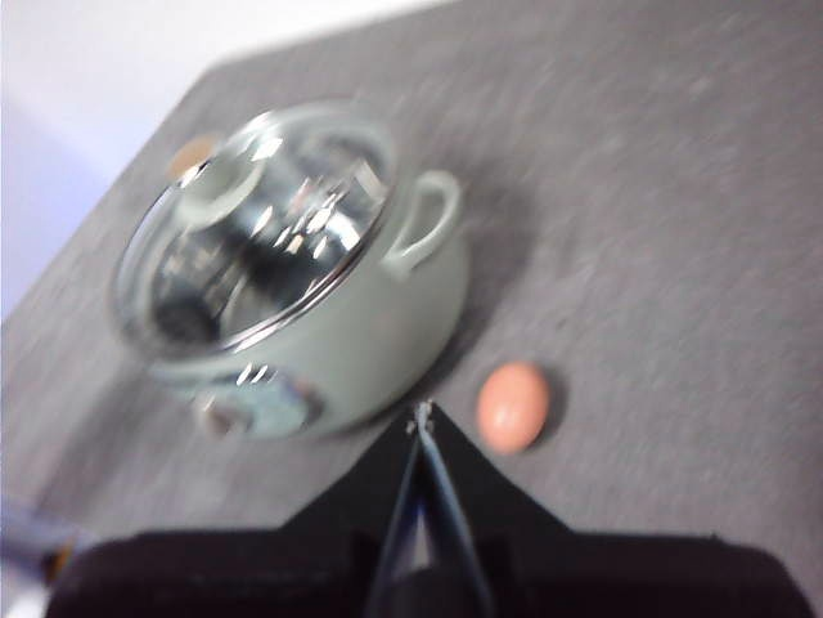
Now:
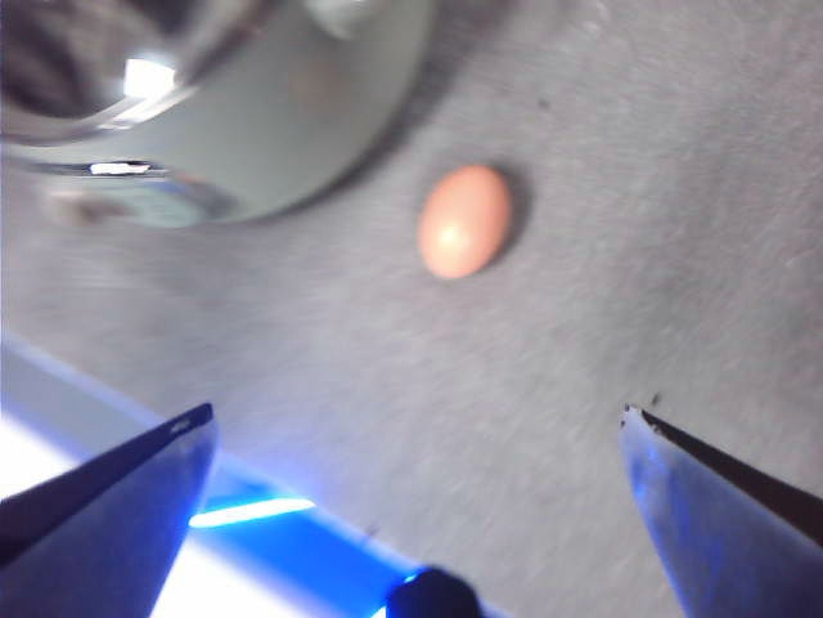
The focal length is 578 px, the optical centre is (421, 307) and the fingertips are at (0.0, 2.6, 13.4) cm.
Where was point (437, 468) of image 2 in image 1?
out of view
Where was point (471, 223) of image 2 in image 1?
[518, 408]
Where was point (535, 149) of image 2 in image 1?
[559, 356]
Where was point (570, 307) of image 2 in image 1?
[615, 469]
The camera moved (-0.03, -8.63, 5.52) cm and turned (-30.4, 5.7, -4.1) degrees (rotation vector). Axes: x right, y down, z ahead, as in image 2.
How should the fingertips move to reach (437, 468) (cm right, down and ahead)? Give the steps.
Match in image 1: out of view, so can't triangulate
Depth: about 30.9 cm
Right of the camera = (x - centre x) * depth / focal length = (437 - 421) * 30.9 / 578 = 0.9 cm
Down from the camera = (y - centre y) * depth / focal length = (468 - 307) * 30.9 / 578 = 8.6 cm
From the fingertips = (right, down, depth) - fingertips = (0.9, 8.6, 30.9) - (0.0, 2.6, 13.4) = (0.9, 6.0, 17.5) cm
Between the fingers? no
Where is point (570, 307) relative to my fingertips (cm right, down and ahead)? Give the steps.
Match in image 1: (615, 469)
Lens distortion: small
With the camera's turn undone = (615, 469) rotated by (30.4, -5.7, 4.1) degrees = (550, 166)
Shift in y = 166 - 307 = -141 px
Pixels from centre = 166 - 307 = -141 px
Depth = (focal length * move down - pixels from centre * move ahead) / shift = (578 * (-8.63) - (-141) * 5.52) / (-141) = (-4988.14 - (-778.32)) / (-141) = -4209.82 / (-141) = 29.9 cm
Right of the camera = (x - centre x) * depth / focal length = (570 - 421) * 29.9 / 578 = 7.7 cm
Down from the camera = (y - centre y) * depth / focal length = (307 - 307) * 29.9 / 578 = 0.0 cm
From the fingertips = (right, down, depth) - fingertips = (7.7, 0.0, 29.9) - (0.0, 2.6, 13.4) = (7.7, -2.6, 16.5) cm
Between the fingers? no
